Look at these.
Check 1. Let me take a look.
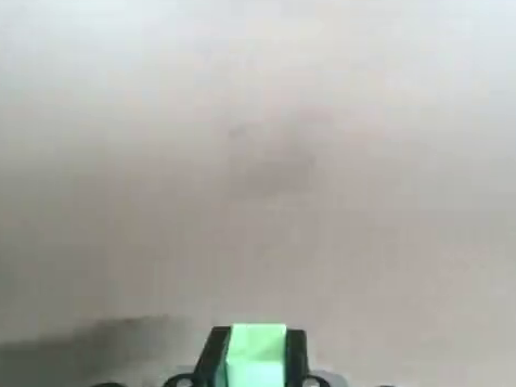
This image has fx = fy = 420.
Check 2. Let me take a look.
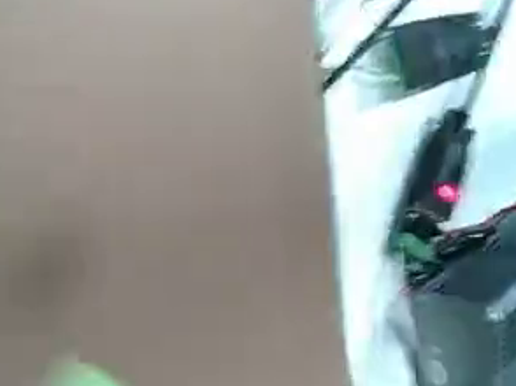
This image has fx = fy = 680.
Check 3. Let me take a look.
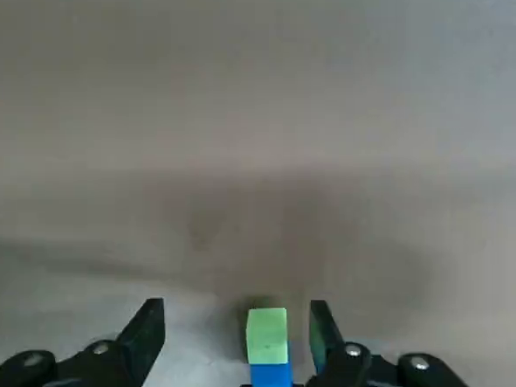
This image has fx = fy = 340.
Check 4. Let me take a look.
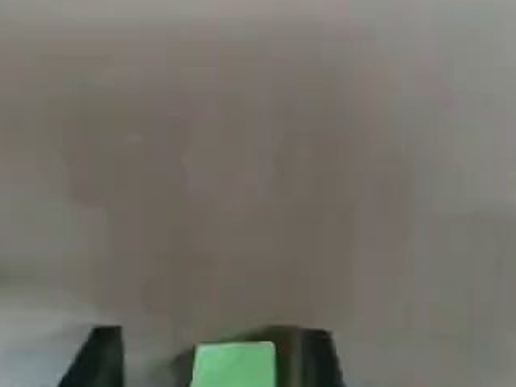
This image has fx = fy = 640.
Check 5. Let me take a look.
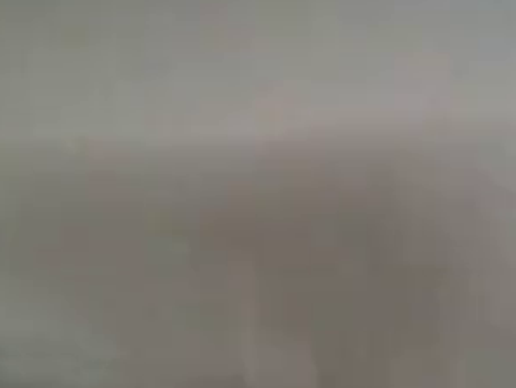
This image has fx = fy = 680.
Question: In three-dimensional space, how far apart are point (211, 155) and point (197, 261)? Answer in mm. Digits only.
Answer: 27

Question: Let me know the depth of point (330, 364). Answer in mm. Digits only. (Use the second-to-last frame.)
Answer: 130

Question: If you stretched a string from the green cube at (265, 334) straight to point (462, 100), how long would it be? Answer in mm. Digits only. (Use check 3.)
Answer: 137

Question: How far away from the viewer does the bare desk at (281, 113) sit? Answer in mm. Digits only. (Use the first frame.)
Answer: 198

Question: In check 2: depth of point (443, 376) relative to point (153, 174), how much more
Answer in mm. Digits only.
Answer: 111

